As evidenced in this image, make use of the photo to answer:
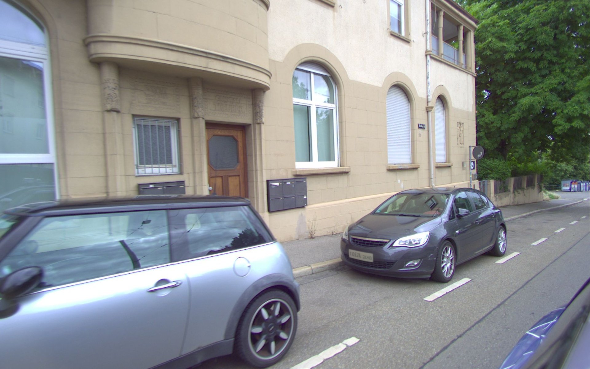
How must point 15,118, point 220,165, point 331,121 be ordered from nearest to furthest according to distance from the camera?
point 15,118, point 220,165, point 331,121

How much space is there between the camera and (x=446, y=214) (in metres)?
5.07

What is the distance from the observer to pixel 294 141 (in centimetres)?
729

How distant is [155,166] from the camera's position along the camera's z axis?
215 inches

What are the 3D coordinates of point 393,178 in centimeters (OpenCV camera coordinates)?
(340, -8, 1012)

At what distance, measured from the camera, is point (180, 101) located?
218 inches

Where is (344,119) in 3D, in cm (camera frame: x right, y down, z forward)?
(149, -165, 853)

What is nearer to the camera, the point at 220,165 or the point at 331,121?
the point at 220,165

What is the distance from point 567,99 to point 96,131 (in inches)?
927

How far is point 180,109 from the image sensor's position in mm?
5513

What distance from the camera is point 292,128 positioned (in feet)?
26.0

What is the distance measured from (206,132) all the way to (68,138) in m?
2.33

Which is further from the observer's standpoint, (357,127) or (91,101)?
(357,127)

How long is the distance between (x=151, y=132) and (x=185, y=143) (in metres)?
0.59

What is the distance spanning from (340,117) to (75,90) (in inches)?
241

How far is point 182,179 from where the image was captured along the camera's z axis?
217 inches

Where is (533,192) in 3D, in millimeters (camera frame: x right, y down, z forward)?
(17049, 753, 21464)

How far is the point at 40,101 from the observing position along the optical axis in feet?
15.4

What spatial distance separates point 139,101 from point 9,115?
68.2 inches

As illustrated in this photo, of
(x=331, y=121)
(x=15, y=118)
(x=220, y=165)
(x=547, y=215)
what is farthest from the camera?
(x=547, y=215)

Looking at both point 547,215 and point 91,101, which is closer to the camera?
point 91,101

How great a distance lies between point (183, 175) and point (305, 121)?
151 inches

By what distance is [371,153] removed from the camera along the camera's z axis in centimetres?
930
